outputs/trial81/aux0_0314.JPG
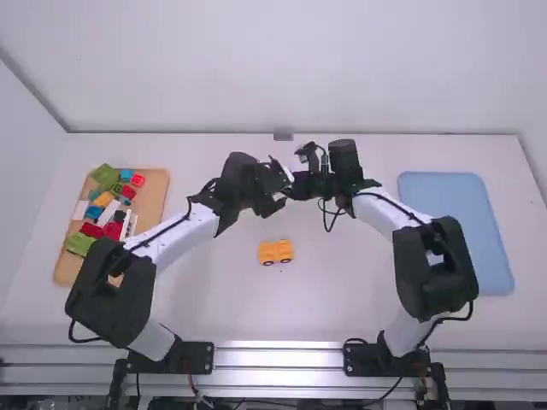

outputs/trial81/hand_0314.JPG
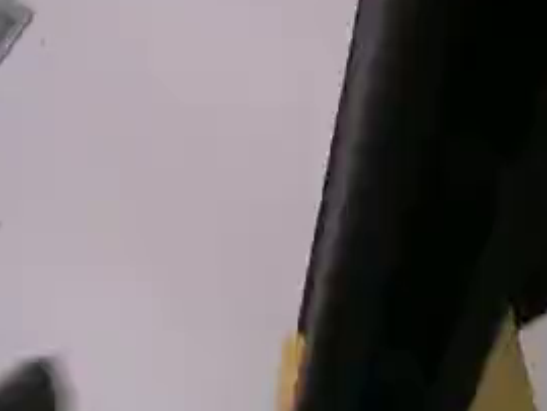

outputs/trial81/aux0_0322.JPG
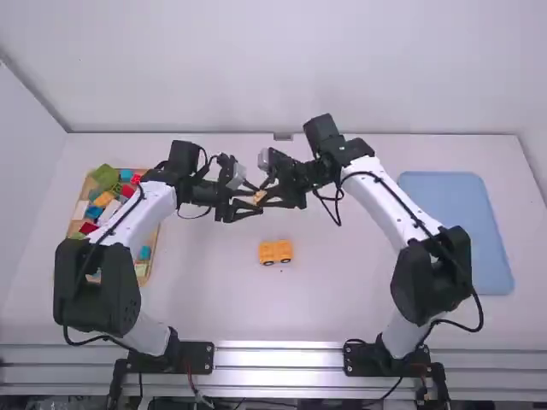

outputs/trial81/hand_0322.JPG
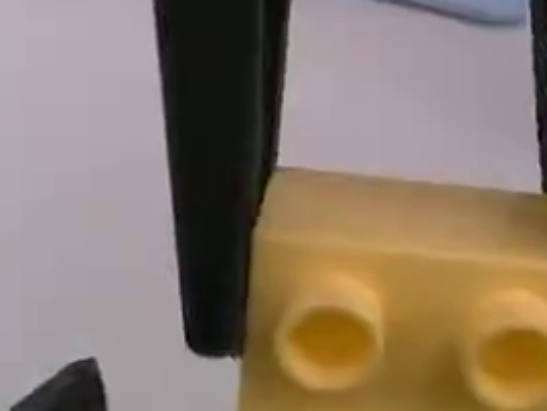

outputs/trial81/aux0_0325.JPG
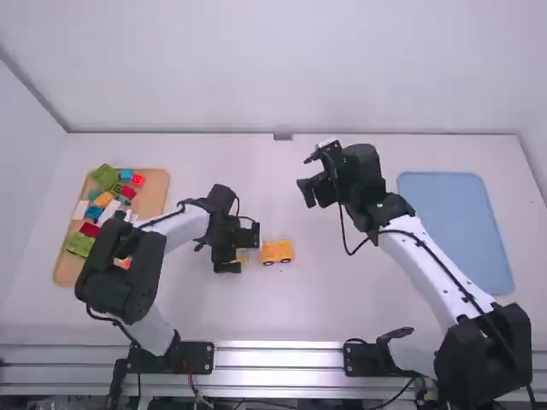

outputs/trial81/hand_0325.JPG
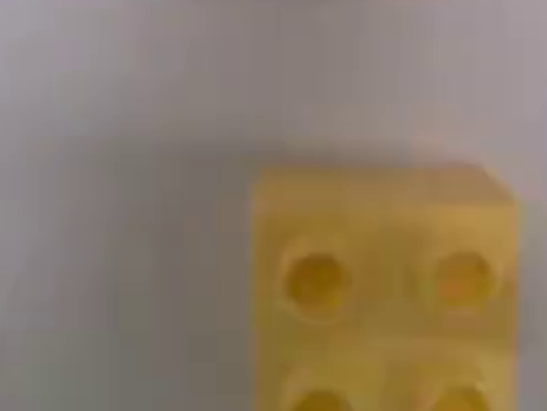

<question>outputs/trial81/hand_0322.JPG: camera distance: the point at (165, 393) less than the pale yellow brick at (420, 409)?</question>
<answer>No</answer>
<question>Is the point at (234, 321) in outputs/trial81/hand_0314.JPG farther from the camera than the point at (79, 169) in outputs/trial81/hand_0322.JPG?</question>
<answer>No</answer>
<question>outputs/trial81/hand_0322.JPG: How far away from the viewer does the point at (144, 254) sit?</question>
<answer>Around 37.9 cm</answer>
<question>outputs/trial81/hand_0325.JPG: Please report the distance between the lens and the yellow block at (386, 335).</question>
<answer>Around 9.4 cm</answer>
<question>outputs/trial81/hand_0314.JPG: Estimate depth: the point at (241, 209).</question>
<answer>Around 29.9 cm</answer>
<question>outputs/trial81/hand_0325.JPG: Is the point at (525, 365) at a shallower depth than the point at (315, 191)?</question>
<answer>No</answer>
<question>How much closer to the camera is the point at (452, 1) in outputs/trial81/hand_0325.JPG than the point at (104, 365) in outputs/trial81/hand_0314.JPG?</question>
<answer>19.8 cm</answer>
